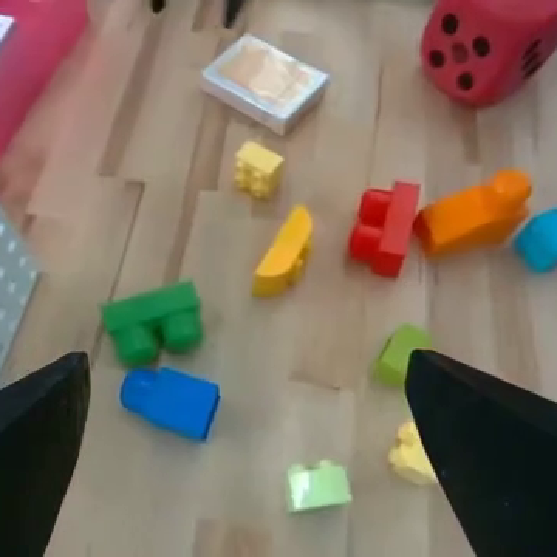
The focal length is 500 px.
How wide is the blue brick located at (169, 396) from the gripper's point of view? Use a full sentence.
The real-world width of the blue brick located at (169, 396) is close to 3.3 cm.
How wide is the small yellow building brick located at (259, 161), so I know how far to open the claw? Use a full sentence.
The estimated width of the small yellow building brick located at (259, 161) is 3.8 cm.
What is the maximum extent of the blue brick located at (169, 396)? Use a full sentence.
A ruler laid along the blue brick located at (169, 396) would read about 5.9 cm.
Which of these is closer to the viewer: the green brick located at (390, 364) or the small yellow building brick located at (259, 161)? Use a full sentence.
When the green brick located at (390, 364) and the small yellow building brick located at (259, 161) are compared by distance to the camera, the closer is the green brick.
